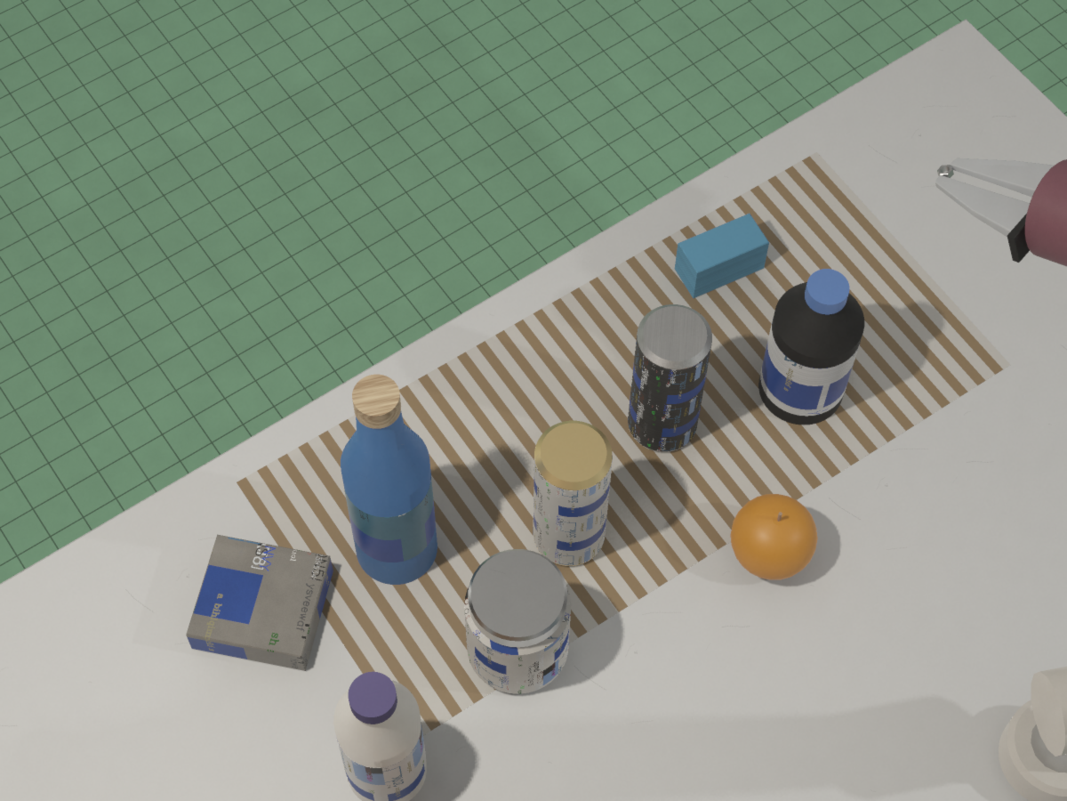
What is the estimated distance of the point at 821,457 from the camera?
1418mm

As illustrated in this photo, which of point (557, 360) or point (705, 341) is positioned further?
point (557, 360)

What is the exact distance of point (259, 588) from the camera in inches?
52.46

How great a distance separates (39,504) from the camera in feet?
6.920

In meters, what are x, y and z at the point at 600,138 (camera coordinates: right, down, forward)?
(0.085, -0.330, 2.360)

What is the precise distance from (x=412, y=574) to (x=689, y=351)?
10.17 inches

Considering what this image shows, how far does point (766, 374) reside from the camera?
140.9 cm

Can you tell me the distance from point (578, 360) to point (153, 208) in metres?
1.005

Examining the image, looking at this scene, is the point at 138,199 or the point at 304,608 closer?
the point at 304,608

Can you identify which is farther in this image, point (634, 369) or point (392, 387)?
point (634, 369)

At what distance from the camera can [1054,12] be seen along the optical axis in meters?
2.465

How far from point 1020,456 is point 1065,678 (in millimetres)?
266

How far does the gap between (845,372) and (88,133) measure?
1.298 meters

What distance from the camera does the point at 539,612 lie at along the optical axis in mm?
1247

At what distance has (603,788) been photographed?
129.3 centimetres

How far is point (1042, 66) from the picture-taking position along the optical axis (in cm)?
242.1

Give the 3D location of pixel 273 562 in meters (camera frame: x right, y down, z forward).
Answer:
(-0.186, 0.116, 1.343)
